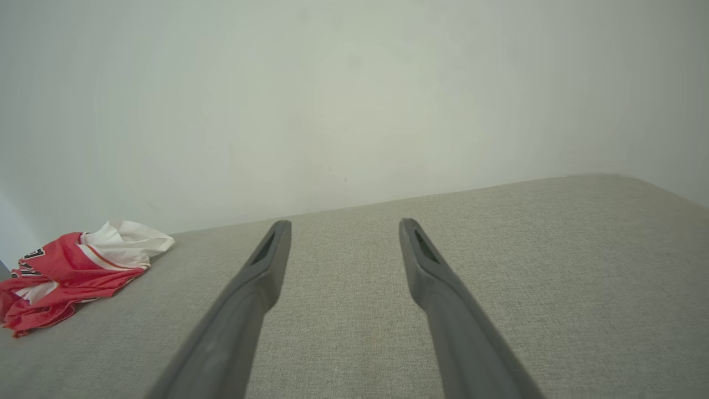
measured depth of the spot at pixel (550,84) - 51.4 centimetres
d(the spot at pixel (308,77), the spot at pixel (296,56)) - 4.4 centimetres
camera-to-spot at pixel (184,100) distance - 62.5 centimetres
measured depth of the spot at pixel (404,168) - 62.6 centimetres
